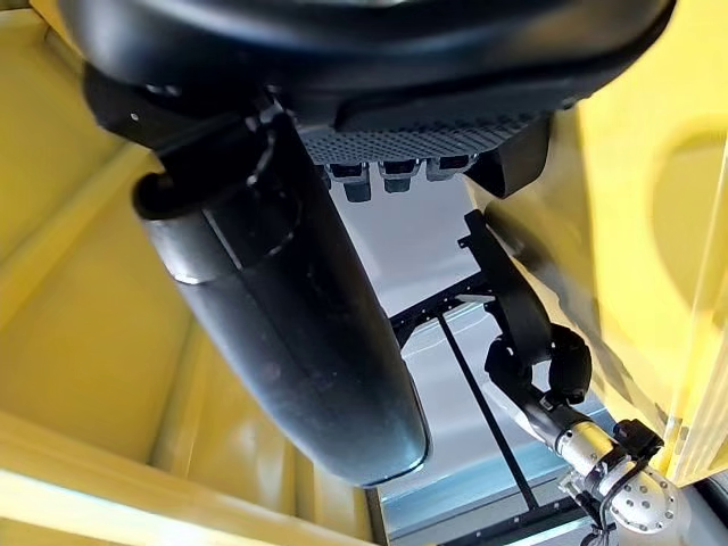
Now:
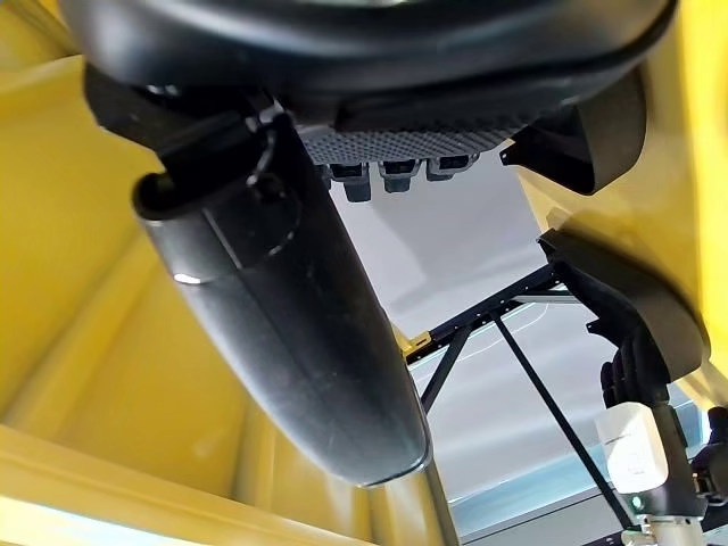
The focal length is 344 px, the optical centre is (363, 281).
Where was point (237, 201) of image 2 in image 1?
on the gripper
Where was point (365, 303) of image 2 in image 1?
on the gripper
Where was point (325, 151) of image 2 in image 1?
on the gripper
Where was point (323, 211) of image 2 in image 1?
on the gripper
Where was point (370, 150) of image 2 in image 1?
on the gripper
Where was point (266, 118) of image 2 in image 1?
on the gripper
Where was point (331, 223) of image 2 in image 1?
on the gripper
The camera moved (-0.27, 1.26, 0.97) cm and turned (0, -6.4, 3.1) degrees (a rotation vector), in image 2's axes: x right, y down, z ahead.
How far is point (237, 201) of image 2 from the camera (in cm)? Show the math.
Match in image 1: it moves with the camera, so can't triangulate
Estimated depth ≈ 5.0 cm
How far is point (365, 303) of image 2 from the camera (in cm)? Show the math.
Match in image 1: it moves with the camera, so can't triangulate
Estimated depth ≈ 7.0 cm
